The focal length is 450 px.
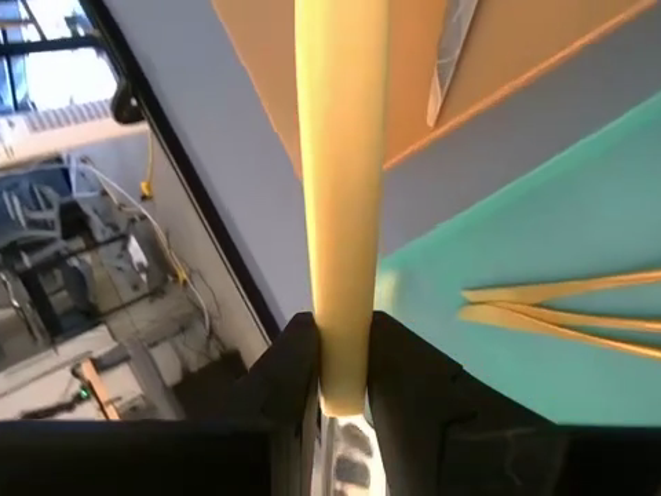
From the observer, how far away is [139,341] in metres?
2.947

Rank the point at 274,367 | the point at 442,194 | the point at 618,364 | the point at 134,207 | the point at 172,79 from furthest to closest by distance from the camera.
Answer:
1. the point at 134,207
2. the point at 172,79
3. the point at 442,194
4. the point at 618,364
5. the point at 274,367

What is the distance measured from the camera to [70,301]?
353.2cm

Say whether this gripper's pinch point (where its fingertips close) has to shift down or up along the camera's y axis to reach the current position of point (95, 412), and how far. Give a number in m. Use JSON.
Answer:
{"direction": "down", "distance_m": 1.072}

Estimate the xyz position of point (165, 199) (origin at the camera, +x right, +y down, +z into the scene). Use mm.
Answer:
(-1068, -316, 2814)

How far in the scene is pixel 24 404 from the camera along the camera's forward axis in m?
3.193

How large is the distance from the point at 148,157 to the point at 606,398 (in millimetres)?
2900

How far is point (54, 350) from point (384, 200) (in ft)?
12.079

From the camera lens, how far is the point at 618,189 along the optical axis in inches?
8.48

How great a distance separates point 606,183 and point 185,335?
328.8cm

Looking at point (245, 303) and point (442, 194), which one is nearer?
point (442, 194)

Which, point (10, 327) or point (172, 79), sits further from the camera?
point (10, 327)

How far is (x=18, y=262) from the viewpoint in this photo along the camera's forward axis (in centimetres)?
302.1

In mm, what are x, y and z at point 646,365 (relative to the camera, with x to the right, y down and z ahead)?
(159, 60, 235)

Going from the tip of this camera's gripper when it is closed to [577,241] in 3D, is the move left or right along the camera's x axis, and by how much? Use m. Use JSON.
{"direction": "right", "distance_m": 0.124}

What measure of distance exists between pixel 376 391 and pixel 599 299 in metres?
0.196

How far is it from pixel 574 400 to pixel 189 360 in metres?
3.157

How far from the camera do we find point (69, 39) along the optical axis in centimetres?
243.9

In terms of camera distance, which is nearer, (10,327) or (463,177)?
(463,177)

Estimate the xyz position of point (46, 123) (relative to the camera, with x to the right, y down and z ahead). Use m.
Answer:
(-1.065, -0.467, 1.585)

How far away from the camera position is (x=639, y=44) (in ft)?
0.627

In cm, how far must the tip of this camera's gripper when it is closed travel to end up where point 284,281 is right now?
36.3

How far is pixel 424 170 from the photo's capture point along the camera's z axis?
0.951ft

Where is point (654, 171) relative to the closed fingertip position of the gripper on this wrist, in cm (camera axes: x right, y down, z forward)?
(13.8, -5.3, 9.3)

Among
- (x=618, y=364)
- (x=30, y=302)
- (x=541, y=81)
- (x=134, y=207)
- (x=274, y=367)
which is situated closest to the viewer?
(x=274, y=367)

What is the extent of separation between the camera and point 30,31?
2.419 meters

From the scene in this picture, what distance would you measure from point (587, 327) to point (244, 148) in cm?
32.0
